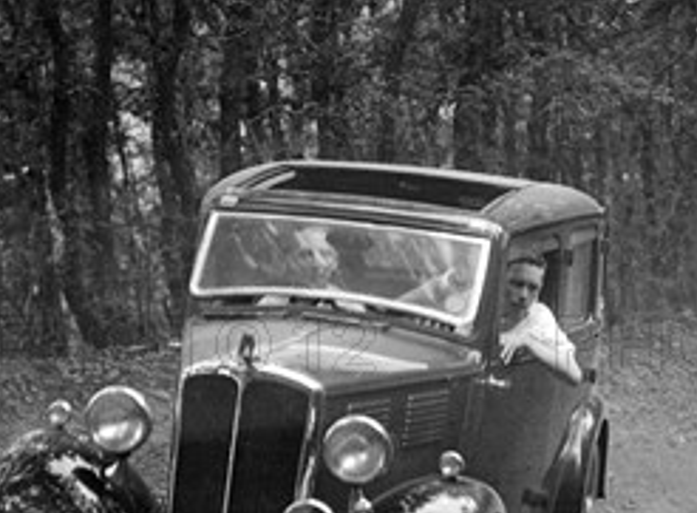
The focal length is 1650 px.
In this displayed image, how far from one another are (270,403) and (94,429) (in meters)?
0.81

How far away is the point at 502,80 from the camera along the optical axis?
1462cm

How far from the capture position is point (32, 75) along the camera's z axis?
1549 centimetres

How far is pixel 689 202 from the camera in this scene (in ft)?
64.9

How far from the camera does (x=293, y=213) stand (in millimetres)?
7356

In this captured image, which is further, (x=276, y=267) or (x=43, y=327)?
(x=43, y=327)

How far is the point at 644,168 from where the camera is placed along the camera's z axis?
741 inches

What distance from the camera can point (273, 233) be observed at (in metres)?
7.36

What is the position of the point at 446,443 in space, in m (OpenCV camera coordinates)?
(0.40, 0.77, 6.82)

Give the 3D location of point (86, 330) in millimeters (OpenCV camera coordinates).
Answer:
(-2380, 669, 14894)

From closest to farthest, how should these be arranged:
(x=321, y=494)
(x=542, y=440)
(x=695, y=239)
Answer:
(x=321, y=494)
(x=542, y=440)
(x=695, y=239)

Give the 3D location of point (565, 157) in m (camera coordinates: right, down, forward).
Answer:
(2.36, -1.08, 18.18)

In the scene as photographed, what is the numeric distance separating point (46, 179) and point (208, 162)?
2434 mm

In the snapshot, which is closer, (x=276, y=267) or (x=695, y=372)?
(x=276, y=267)

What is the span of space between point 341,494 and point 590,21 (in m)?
11.5

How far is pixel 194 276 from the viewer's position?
24.3ft

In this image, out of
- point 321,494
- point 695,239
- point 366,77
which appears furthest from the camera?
point 695,239

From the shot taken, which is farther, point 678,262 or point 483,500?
point 678,262

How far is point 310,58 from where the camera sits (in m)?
14.5

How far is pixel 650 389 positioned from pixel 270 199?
7.38 metres

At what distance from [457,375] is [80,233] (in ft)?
28.8

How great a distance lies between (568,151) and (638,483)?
24.5ft

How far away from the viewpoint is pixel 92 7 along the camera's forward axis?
15.8m
